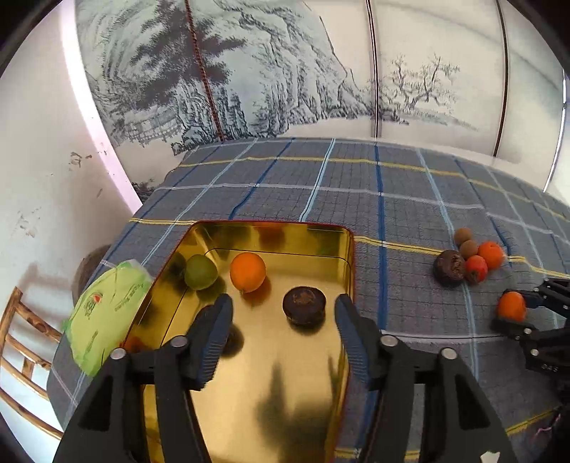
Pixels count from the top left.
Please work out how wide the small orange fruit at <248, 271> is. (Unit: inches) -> 1.4 inches
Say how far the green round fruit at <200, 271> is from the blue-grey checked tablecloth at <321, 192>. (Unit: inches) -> 8.3 inches
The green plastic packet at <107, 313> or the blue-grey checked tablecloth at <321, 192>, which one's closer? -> the green plastic packet
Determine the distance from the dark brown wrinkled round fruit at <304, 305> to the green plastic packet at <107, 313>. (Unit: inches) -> 7.4 inches
